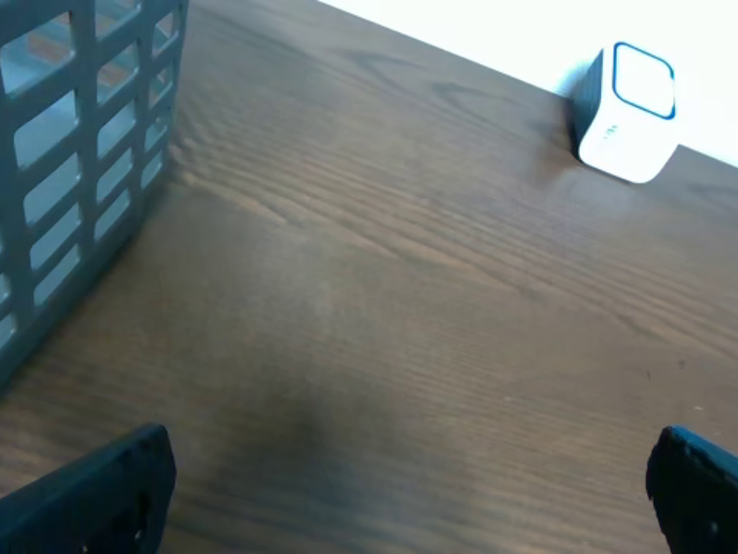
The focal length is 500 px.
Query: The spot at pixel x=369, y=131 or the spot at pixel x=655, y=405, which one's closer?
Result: spot at pixel x=655, y=405
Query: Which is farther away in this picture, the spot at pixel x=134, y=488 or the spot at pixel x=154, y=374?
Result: spot at pixel x=154, y=374
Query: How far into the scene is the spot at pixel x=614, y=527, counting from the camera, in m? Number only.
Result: 0.244
